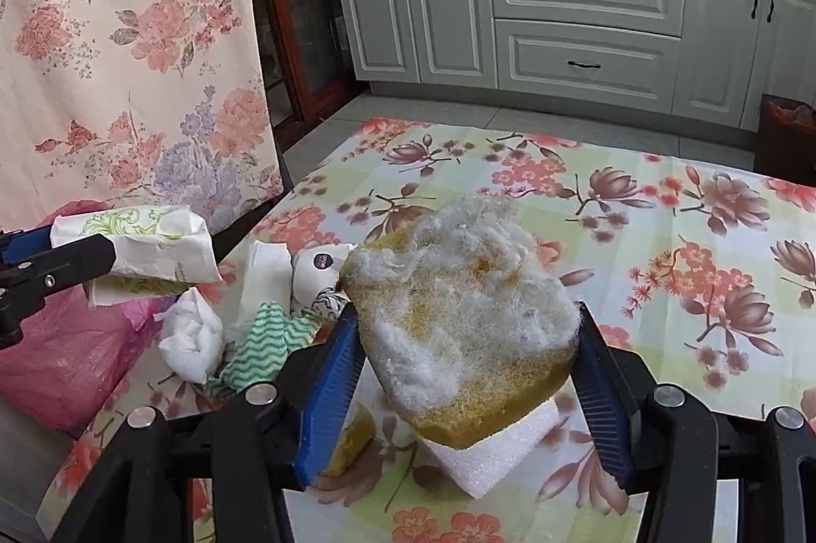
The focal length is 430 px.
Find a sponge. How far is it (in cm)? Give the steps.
Position in the image: (462, 319)
Opposite edges: (373, 368), (551, 274)
Size in pixels = √((551 - 373)² + (368 - 274)²) = 201 px
Real size ≈ 5.2 cm
Distance from the camera = focal length · real size / size in pixels = 430 · 5.2 / 201 = 11.1 cm
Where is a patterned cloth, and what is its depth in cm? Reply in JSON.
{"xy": [262, 340], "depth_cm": 24.6}
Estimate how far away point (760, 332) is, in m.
0.245
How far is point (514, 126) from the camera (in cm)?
174.2
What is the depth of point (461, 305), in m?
0.107
